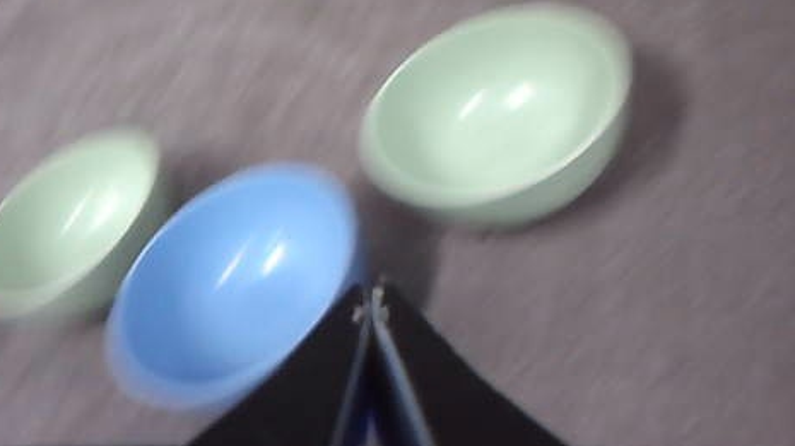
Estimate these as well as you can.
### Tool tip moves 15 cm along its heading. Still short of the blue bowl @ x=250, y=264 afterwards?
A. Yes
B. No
A.

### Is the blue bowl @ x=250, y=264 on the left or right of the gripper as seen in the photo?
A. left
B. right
A.

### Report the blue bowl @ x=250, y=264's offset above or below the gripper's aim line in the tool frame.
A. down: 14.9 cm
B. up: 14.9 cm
A.

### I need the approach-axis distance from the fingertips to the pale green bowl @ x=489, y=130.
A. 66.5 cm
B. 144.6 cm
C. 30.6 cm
C.

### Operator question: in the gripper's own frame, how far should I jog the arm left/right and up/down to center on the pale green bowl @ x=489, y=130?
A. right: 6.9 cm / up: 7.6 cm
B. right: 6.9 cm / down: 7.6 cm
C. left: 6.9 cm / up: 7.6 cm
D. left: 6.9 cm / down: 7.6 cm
B.

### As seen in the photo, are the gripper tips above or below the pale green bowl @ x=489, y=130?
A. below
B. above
A.

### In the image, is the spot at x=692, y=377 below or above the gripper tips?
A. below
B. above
A.

